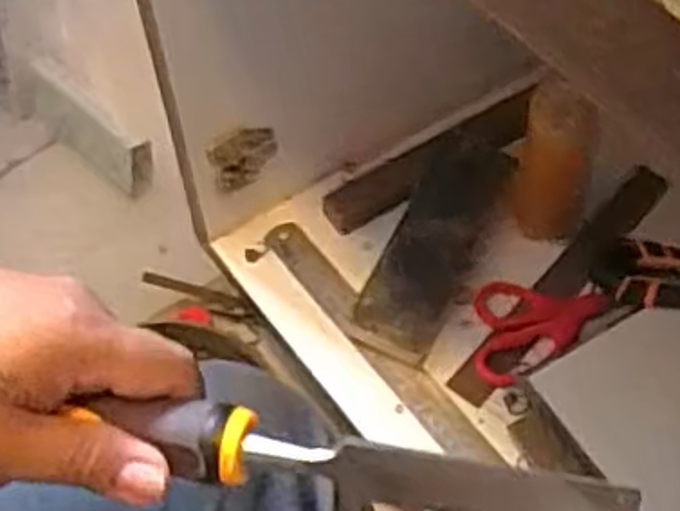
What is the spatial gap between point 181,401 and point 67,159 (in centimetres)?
71.3

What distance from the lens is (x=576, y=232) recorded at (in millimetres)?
746

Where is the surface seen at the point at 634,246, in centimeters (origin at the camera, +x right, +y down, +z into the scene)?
(19.6, -0.6, 68.0)

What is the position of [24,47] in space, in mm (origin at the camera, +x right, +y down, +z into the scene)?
(-296, -197, 1023)

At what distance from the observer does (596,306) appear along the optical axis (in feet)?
2.363

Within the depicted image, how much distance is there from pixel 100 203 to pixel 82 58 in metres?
0.147

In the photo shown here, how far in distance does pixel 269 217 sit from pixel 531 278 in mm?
197

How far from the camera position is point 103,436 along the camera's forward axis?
14.88 inches

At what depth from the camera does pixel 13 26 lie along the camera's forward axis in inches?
39.71

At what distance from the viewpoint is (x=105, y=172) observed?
103.0 centimetres

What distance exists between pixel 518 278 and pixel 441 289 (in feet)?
0.218

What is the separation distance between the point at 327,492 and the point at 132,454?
0.128 m

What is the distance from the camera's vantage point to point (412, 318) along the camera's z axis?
69.3 centimetres

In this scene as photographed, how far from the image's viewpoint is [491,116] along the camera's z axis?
0.793m

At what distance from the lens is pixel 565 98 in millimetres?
679

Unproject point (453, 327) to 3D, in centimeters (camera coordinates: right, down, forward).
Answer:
(8.0, 5.0, 72.1)

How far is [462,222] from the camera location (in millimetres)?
735
